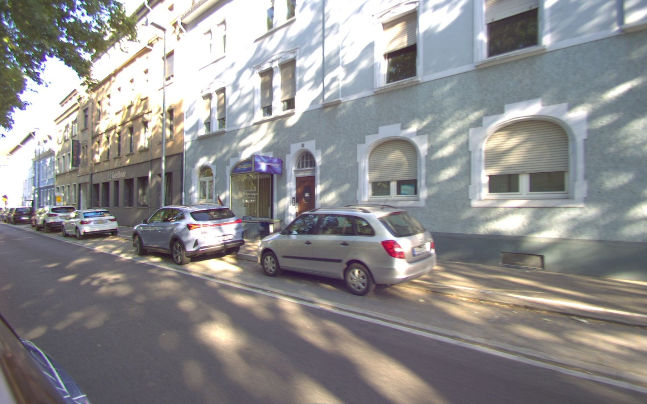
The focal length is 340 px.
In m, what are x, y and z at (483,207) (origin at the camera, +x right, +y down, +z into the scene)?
(4.08, 0.17, 8.32)

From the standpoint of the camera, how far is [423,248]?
5.92 metres

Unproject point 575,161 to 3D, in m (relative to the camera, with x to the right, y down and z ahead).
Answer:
(5.49, -0.82, 7.18)

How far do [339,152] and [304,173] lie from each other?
6.33 ft

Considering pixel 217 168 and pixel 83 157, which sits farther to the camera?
pixel 83 157

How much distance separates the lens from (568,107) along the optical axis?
7203 millimetres

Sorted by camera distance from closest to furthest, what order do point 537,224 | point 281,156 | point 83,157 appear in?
point 537,224
point 281,156
point 83,157

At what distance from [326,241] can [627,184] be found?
6.02 m

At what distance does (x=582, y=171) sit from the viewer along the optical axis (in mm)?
7065

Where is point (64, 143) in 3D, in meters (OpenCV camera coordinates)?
(-28.26, -6.15, 37.34)

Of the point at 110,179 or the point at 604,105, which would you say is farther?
the point at 110,179

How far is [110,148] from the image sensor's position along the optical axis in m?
26.8

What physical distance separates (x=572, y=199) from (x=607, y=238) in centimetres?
97

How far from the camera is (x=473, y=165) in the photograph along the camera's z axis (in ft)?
27.8

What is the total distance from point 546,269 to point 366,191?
5.14 metres

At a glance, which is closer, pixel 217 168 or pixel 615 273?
pixel 615 273

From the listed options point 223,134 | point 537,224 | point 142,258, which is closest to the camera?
point 537,224

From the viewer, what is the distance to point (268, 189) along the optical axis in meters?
15.0

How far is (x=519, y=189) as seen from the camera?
8340 millimetres

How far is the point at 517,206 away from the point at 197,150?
48.7 ft

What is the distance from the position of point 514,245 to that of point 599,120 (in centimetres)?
304

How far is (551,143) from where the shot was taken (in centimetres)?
760

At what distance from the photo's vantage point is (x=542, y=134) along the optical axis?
774 cm
